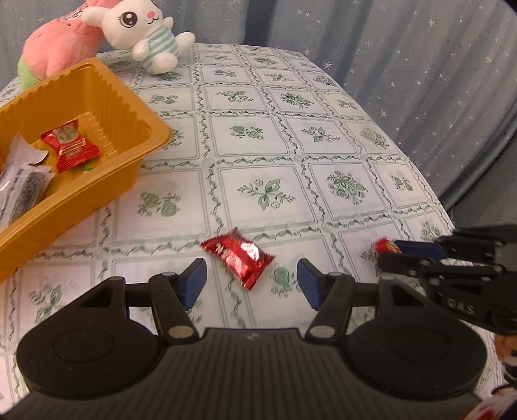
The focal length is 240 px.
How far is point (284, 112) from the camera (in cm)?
31.8
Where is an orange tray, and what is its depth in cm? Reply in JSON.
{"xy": [107, 96], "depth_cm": 20.1}
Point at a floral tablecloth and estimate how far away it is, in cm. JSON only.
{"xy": [290, 155], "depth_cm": 26.7}
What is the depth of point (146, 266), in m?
0.168
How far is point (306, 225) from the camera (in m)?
0.218
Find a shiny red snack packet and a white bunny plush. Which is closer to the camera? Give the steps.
Shiny red snack packet: pixel (238, 256), depth ≈ 17.4 cm
White bunny plush: pixel (142, 31), depth ≈ 26.5 cm
Depths: 17.4 < 26.5
Answer: shiny red snack packet
